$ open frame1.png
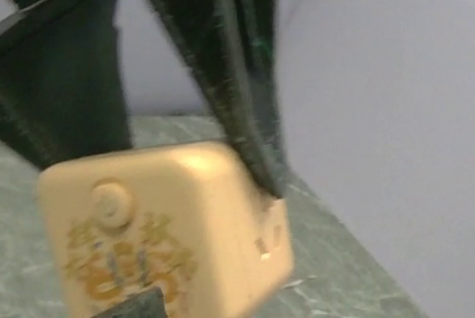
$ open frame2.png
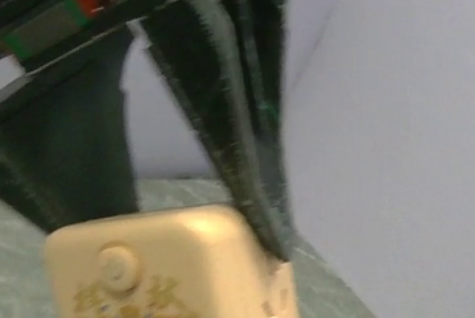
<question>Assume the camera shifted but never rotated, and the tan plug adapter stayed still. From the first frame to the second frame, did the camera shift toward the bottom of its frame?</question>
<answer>No.</answer>
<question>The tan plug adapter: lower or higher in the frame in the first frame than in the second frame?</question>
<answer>Higher.</answer>
